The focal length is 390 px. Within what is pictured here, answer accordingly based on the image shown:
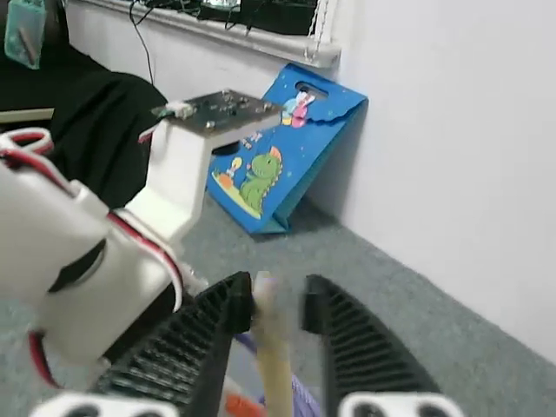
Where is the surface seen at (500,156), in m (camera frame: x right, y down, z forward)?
(0.242, -0.059, 0.444)

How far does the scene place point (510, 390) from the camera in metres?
0.40

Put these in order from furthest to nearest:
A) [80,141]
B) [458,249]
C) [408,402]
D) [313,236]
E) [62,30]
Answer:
1. [62,30]
2. [80,141]
3. [313,236]
4. [458,249]
5. [408,402]

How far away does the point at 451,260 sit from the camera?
52.3cm

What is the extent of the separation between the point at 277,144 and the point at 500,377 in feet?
1.40

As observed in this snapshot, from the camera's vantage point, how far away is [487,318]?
19.65 inches

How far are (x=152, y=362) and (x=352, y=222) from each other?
1.906 feet

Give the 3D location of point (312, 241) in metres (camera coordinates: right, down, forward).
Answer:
(0.040, 0.050, 0.598)

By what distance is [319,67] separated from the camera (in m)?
0.60

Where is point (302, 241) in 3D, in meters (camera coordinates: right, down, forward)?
(0.025, 0.049, 0.598)

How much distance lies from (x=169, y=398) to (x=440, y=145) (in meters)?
0.49

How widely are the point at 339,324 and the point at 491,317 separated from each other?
18.80 inches

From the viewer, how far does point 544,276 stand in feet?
1.43

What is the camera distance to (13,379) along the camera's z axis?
357 mm

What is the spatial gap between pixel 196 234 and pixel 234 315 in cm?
48.7

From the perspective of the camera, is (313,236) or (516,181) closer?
(516,181)

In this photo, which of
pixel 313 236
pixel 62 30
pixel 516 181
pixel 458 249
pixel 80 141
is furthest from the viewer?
pixel 62 30

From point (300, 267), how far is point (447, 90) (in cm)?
29.2

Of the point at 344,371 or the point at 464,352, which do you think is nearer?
the point at 344,371

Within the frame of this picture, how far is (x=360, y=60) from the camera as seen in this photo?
1.831 ft

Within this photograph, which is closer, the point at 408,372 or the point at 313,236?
the point at 408,372

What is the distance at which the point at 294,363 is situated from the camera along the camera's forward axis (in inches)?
15.91

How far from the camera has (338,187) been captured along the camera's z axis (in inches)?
25.88
